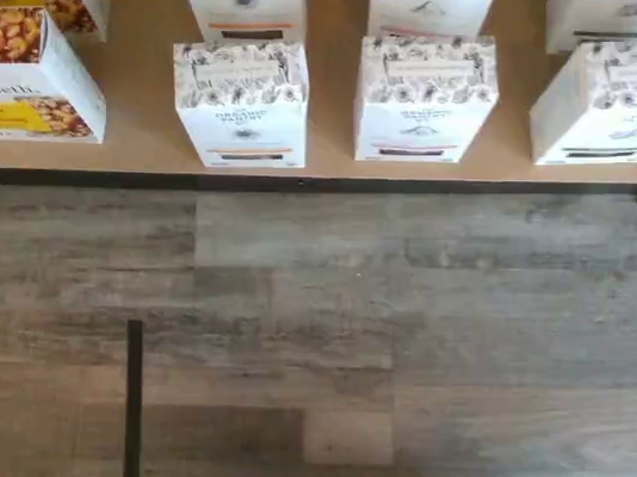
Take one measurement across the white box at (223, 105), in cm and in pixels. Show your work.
Real size ≈ 12.1 cm
Endpoints: (177, 107), (307, 103)
Apparent size = √((307 - 177)² + (107 - 103)²) = 130 px
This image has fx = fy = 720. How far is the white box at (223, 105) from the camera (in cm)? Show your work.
Distance = focal length · real size / apparent size = 720 · 12.1 / 130 = 67.0 cm
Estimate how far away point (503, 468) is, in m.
0.842
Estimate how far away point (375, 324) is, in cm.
87.7
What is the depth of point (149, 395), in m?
0.877
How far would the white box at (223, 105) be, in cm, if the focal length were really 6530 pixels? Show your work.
Distance = focal length · real size / apparent size = 6530 · 12.1 / 130 = 607.8 cm
